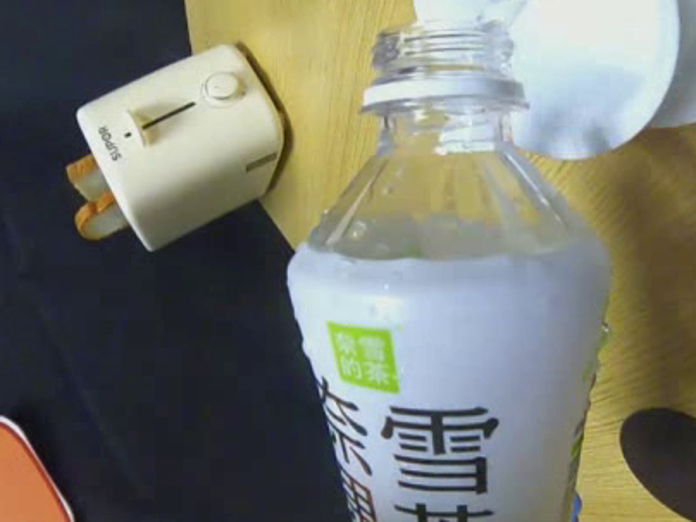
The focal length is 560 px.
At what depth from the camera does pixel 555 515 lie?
0.307ft

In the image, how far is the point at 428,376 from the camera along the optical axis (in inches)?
3.13

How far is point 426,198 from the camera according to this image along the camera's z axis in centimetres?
8.7

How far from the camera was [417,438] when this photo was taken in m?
0.084

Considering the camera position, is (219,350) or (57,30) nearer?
(219,350)

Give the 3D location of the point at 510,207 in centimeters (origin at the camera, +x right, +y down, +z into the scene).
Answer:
(2.5, -1.0, 8.4)

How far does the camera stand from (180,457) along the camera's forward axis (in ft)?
1.638

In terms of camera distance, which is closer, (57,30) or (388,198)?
(388,198)

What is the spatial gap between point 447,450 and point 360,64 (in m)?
0.320

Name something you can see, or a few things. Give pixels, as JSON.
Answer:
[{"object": "tilted clear plastic water bottle", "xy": [452, 410]}]

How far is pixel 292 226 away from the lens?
0.639 m

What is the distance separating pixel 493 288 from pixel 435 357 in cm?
1.4

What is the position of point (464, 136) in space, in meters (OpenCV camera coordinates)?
(0.019, -0.025, 0.092)

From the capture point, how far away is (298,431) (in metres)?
0.532

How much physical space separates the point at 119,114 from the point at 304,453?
395 millimetres

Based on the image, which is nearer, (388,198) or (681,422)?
(388,198)

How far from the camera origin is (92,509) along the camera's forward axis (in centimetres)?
45.1

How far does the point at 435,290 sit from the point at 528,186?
3.0cm
